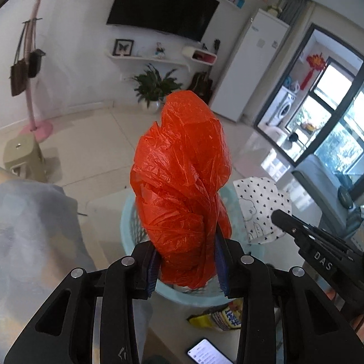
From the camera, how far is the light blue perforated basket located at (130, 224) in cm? 23.2 centimetres
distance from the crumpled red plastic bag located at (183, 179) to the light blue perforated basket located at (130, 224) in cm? 17.0 centimetres
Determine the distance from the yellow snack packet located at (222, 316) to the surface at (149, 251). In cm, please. 34.8 centimetres
